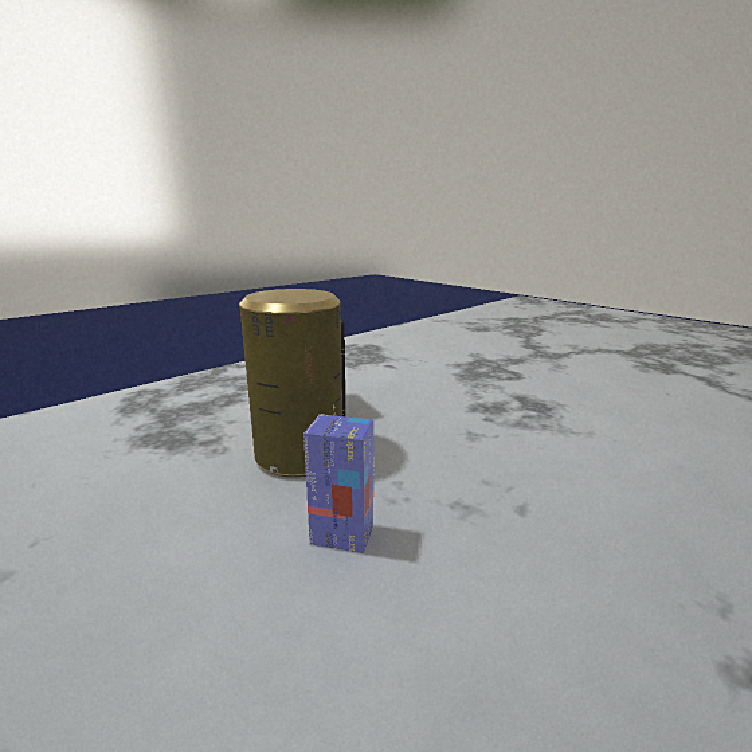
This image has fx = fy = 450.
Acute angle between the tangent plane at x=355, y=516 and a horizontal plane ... 90 deg
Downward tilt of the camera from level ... 20 deg
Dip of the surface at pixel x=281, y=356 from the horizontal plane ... 90 deg
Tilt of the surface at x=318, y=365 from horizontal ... 90 deg
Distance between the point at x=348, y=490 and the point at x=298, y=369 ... 9 centimetres
